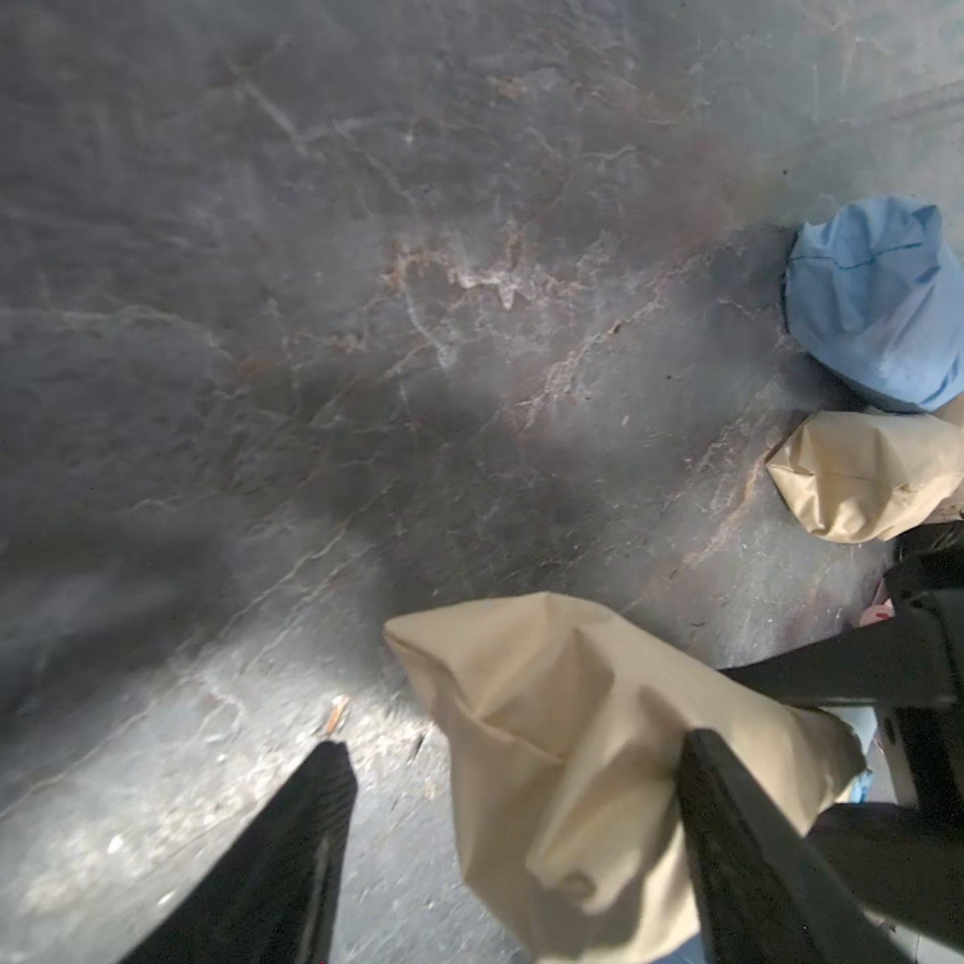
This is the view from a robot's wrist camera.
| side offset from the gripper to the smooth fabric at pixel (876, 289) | right by 0.148 m |
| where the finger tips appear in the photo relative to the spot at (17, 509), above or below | below |
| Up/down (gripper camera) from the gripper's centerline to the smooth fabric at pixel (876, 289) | up |
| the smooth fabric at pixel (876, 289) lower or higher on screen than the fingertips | higher |
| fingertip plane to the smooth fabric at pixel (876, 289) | 0.163 m |
